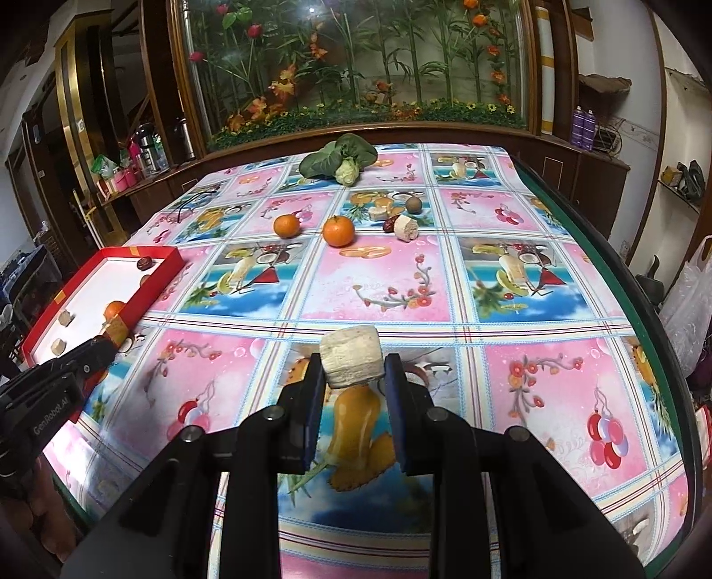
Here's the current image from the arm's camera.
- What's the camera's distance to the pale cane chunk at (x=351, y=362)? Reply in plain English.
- The range from the camera to the pale cane chunk at (x=351, y=362) is 0.113 m.
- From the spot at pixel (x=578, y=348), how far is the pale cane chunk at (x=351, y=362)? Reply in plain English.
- From the spot at pixel (x=578, y=348) to the pale cane chunk at (x=351, y=362) it is 0.187 m.
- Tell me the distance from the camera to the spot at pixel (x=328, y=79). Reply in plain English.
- Seen from the camera, the spot at pixel (x=328, y=79) lies at a depth of 1.023 m.
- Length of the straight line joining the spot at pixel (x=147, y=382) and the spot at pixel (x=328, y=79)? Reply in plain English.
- distance from the spot at pixel (x=147, y=382) to the spot at pixel (x=328, y=79) is roughly 1.395 m
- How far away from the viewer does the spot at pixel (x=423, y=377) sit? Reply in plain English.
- The spot at pixel (x=423, y=377) appears at a camera distance of 0.171 m.
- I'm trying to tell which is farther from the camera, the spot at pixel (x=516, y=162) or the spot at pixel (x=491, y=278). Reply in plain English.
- Comparing the spot at pixel (x=516, y=162) with the spot at pixel (x=491, y=278), the object at greater depth is the spot at pixel (x=516, y=162).
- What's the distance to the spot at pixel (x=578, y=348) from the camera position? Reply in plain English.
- By my estimate, the spot at pixel (x=578, y=348) is 0.160 m from the camera.
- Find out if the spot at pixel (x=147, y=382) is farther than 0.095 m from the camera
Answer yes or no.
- yes
